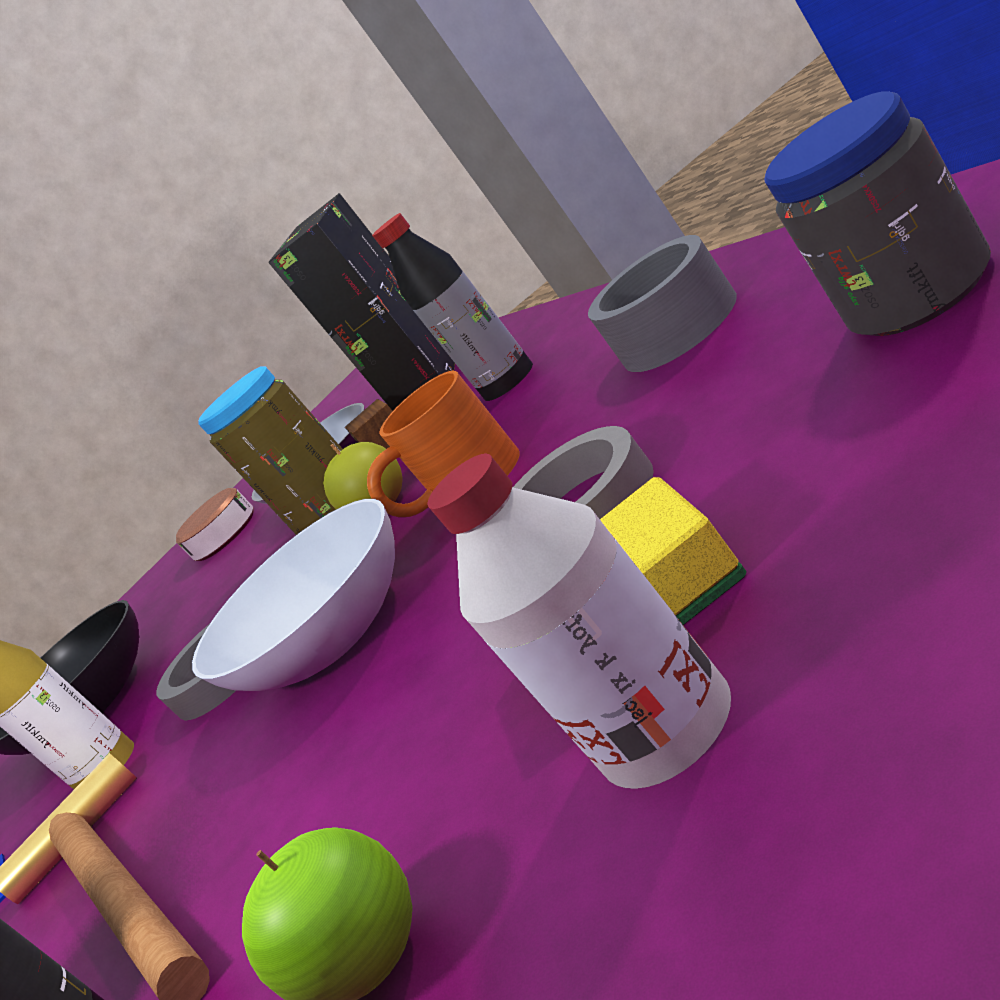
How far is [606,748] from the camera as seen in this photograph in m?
0.423

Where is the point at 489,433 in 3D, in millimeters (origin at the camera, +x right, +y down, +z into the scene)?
(-8, -48, 783)

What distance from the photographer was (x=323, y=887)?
416mm

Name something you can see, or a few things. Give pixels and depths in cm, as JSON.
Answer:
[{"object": "bottle", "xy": [453, 311], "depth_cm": 91.1}, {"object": "bowl", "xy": [297, 597], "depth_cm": 81.2}]

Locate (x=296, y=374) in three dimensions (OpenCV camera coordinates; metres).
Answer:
(-0.694, -0.428, 3.718)

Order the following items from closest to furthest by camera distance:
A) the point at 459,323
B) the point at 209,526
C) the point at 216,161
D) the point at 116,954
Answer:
the point at 116,954
the point at 459,323
the point at 209,526
the point at 216,161

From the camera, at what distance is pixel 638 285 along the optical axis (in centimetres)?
81.9

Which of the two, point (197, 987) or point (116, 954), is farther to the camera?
point (116, 954)

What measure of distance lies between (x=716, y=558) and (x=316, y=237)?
623 millimetres

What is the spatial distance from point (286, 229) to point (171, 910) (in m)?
3.229

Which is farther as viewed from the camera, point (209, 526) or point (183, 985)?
point (209, 526)

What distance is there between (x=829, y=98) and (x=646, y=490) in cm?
321.5

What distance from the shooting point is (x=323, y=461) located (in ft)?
3.119

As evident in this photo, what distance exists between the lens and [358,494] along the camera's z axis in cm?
86.9

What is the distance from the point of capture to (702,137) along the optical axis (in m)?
3.834

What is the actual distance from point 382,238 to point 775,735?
61.0 centimetres

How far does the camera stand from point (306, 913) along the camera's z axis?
1.349 feet

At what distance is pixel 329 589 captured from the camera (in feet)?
2.646
